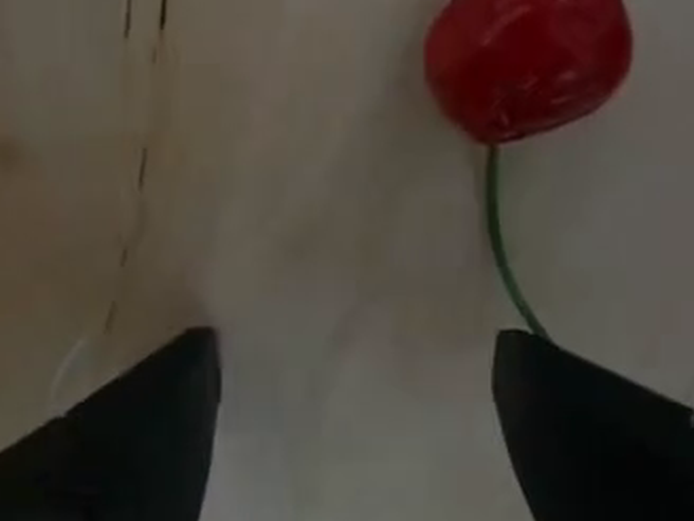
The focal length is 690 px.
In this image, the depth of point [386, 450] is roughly 11.9 cm.
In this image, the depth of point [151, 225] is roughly 9.8 cm.
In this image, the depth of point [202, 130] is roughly 9.5 cm.
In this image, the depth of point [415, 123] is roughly 10.1 cm.
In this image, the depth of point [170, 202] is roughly 9.7 cm.
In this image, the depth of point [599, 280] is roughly 11.6 cm.
